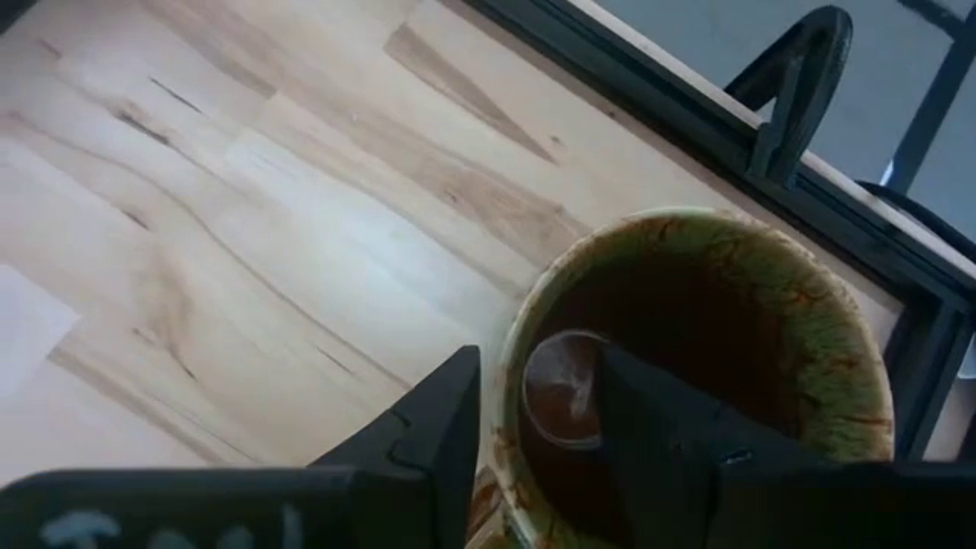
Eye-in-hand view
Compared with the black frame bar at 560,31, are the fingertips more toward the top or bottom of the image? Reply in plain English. The fingertips are closer to the bottom edge than the black frame bar at 560,31.
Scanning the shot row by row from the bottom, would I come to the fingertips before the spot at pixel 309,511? No.
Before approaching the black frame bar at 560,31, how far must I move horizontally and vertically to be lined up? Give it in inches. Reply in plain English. To aim the arm at the black frame bar at 560,31, jog it 1.0 inches right and 3.3 inches up.
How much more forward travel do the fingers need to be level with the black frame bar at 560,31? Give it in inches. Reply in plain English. In the pointing direction, the distance still to close between the jaws and the black frame bar at 560,31 is 7.2 inches.
